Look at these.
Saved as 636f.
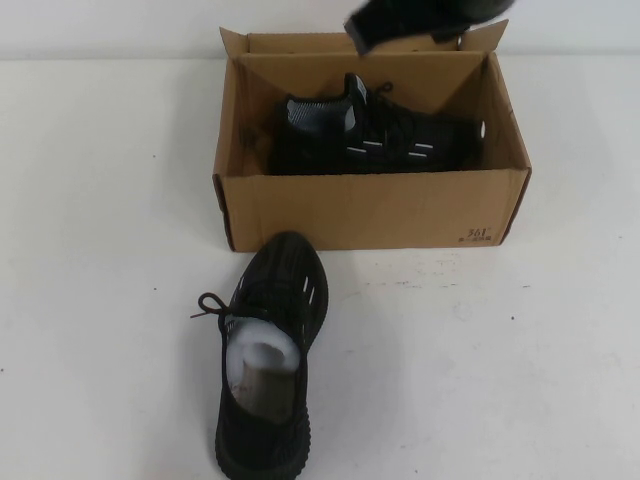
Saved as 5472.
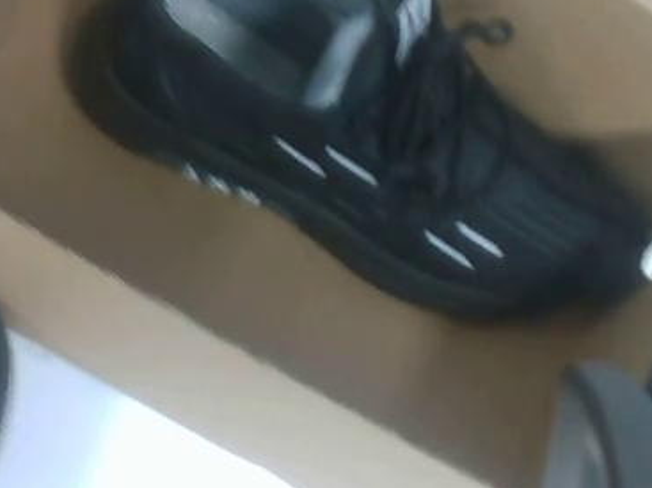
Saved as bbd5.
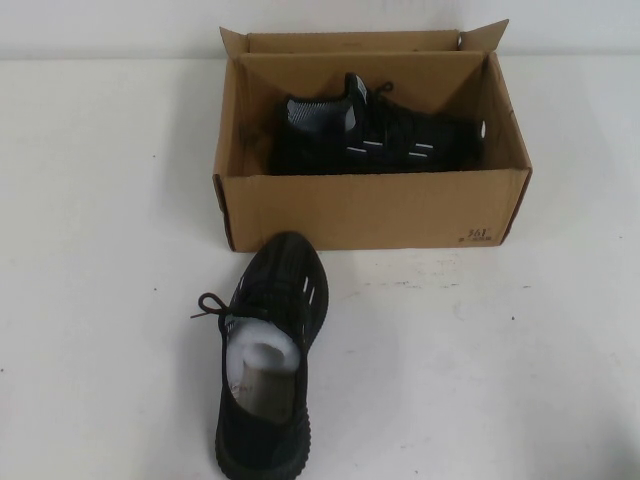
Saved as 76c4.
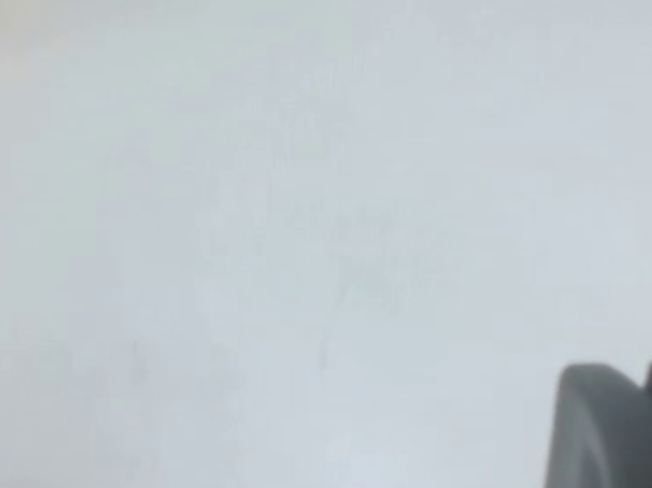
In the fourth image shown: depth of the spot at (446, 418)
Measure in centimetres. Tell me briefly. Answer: I'd estimate 29.0 cm.
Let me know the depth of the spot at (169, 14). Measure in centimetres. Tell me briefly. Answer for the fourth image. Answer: I'd estimate 41.4 cm.
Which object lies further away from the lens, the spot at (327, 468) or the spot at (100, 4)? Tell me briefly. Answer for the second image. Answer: The spot at (100, 4), it's more distant.
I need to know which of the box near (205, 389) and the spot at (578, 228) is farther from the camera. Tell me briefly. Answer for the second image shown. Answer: The spot at (578, 228) is further away.
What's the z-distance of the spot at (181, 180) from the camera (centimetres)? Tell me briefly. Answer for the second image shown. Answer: It's about 46.7 cm away.
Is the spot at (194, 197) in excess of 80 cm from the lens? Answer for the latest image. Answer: No
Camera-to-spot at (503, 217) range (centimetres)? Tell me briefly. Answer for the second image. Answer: It's about 45.3 cm away.
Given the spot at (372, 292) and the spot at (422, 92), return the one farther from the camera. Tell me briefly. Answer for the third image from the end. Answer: The spot at (372, 292) is deeper.
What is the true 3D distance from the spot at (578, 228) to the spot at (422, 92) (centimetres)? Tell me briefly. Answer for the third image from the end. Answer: The distance is about 10.1 cm.
